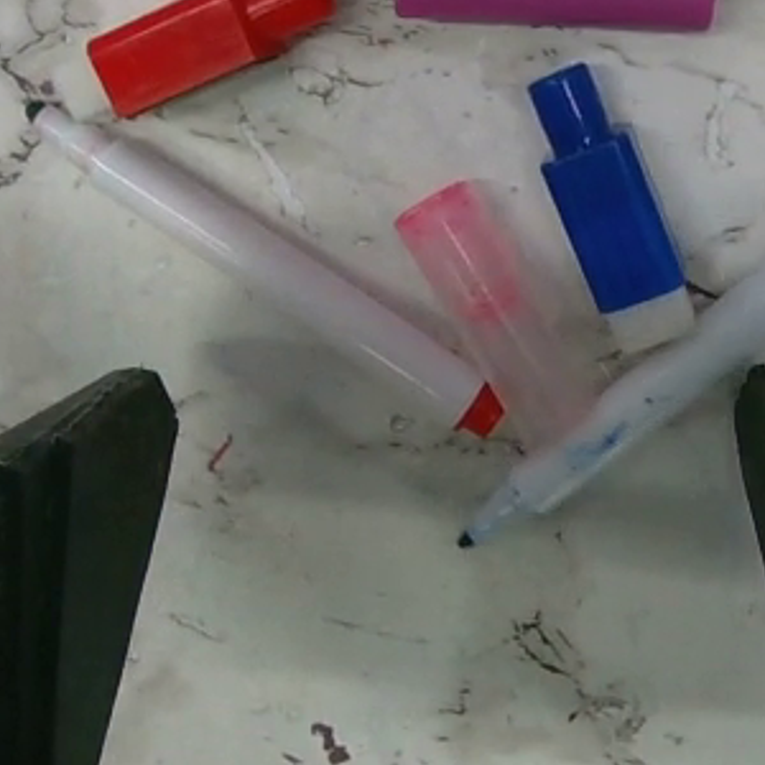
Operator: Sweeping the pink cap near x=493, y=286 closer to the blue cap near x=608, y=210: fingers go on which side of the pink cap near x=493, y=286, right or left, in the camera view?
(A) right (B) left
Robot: B
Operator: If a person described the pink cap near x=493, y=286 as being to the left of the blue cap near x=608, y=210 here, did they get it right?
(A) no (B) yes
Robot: B
